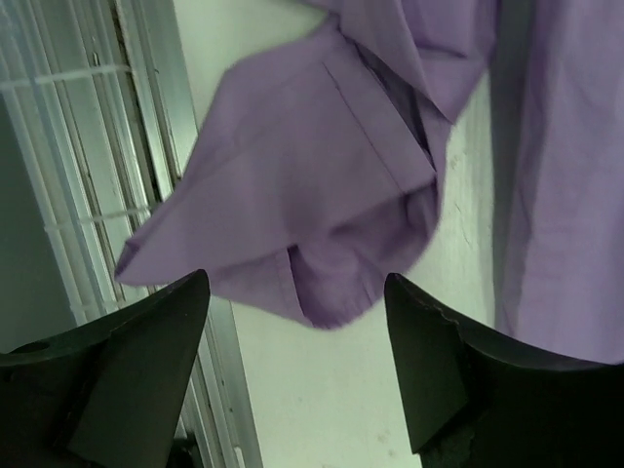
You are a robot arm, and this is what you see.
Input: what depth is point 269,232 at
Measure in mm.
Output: 249
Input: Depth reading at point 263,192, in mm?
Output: 244
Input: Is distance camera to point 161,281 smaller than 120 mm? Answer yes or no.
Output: No
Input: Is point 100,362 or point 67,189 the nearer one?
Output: point 100,362
